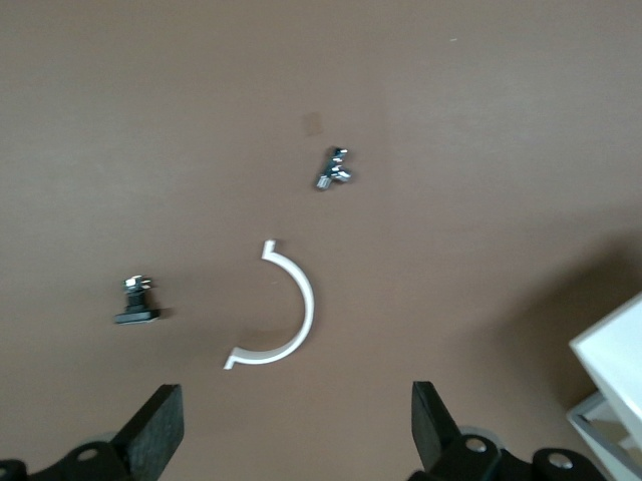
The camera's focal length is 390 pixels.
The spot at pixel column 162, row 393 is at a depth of 14 centimeters.
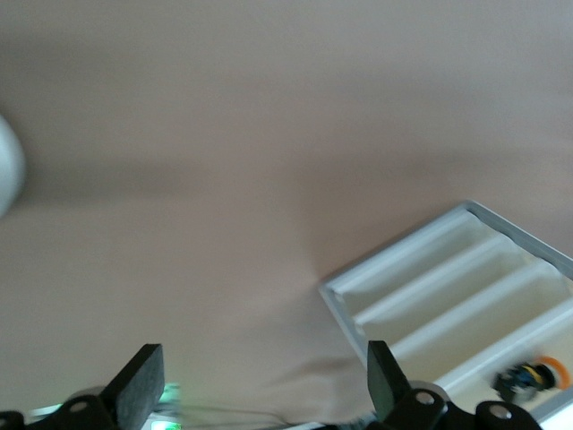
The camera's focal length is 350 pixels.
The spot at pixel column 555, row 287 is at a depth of 43 centimeters.
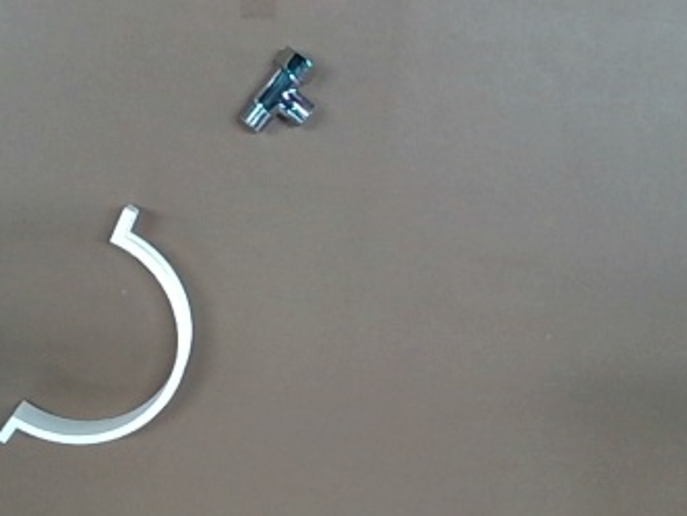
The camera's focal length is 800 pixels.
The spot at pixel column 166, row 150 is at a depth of 54 centimeters.
